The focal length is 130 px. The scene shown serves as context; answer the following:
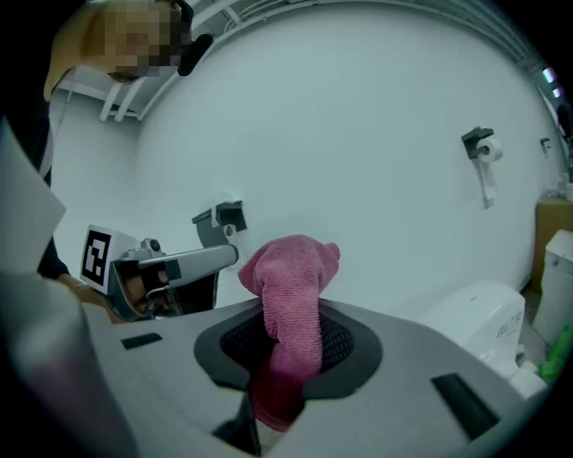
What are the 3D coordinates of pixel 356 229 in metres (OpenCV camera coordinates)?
(0.216, -0.002, 0.401)

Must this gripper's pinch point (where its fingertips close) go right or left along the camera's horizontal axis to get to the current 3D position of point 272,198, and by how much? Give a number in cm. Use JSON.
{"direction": "left", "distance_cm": 4.9}

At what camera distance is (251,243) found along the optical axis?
0.505 m

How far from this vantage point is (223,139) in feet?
1.669

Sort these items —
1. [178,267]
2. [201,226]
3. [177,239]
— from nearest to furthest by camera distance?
1. [178,267]
2. [201,226]
3. [177,239]

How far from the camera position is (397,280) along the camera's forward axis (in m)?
0.374

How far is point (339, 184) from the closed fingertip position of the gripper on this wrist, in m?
0.394

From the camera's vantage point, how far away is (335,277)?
43.3 centimetres

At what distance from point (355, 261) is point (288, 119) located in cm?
56.5

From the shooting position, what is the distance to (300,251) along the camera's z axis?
0.328 feet

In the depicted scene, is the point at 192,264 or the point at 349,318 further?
the point at 192,264

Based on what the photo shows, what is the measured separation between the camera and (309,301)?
0.078 metres

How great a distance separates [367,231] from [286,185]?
0.304 meters

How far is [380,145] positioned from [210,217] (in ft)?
2.023

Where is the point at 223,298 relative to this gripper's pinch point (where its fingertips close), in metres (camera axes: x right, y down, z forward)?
(-0.303, 0.272, 0.463)

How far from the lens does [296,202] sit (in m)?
0.446

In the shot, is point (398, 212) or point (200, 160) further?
point (200, 160)

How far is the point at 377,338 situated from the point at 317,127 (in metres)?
0.546

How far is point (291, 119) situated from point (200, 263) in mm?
550

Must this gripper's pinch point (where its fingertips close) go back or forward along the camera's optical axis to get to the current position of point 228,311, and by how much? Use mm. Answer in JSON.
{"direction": "back", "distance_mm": 36}

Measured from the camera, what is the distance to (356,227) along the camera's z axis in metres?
0.401

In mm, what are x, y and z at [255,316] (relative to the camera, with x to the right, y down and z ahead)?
(-19, 51, 71)

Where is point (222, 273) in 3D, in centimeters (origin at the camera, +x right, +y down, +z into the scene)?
(-29.3, 19.2, 55.2)

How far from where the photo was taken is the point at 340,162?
39.4cm

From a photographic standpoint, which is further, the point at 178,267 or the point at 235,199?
the point at 235,199

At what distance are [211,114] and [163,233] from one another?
0.759 m

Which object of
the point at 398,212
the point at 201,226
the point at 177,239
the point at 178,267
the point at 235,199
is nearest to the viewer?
the point at 178,267
